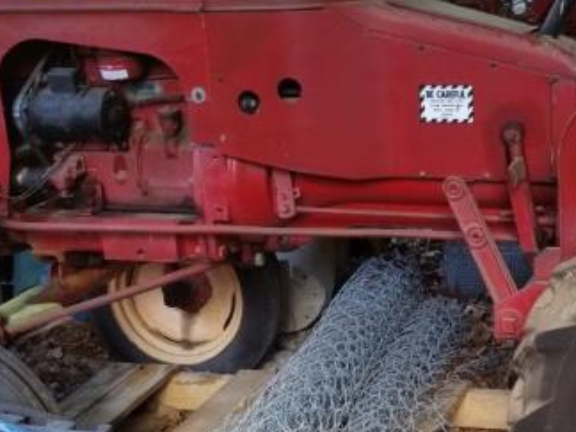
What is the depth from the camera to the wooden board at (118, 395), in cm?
304.3
